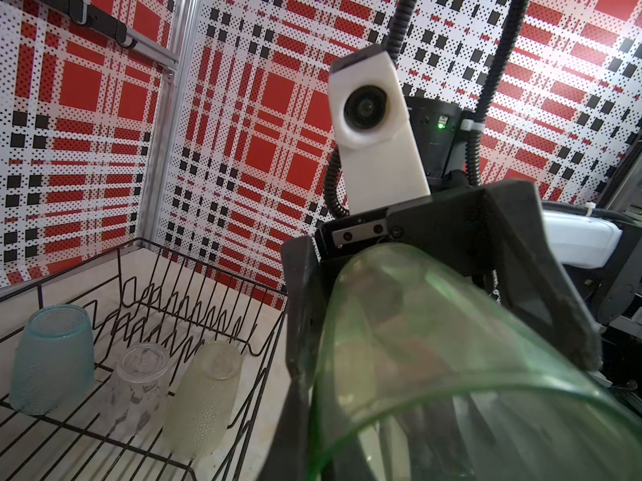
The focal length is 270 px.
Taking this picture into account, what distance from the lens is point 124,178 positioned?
0.65m

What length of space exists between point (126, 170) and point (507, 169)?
0.89m

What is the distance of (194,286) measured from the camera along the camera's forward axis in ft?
2.17

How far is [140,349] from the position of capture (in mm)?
340

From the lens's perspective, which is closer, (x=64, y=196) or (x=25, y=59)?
(x=25, y=59)

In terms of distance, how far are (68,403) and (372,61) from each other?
465mm

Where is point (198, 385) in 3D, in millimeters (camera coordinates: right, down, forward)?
(-139, 154, 304)

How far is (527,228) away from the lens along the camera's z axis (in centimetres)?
10.8

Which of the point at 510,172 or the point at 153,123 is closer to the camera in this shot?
the point at 510,172

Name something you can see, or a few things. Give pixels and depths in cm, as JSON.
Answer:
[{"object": "dish rack", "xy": [118, 267], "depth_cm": 56.7}]

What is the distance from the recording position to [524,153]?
23.88 inches

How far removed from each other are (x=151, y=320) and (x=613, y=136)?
39.46 inches

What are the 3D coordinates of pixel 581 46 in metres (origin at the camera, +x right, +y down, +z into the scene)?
(0.519, -0.362, 0.547)

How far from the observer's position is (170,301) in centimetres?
54.3

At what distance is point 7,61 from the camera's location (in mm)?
375

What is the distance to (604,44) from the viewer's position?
0.54m

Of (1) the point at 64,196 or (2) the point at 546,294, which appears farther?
(1) the point at 64,196

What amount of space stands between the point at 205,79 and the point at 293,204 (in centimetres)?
35.8
